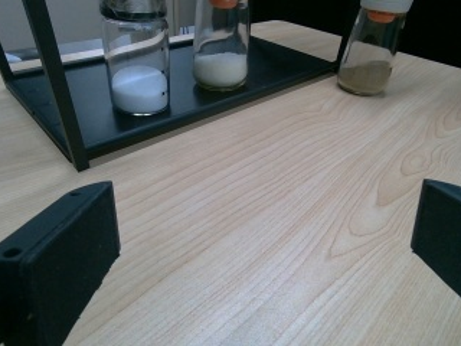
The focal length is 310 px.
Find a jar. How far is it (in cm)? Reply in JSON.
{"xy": [222, 15], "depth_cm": 32.6}
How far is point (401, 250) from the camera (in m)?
0.207
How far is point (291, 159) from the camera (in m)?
0.287
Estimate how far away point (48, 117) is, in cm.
29.5
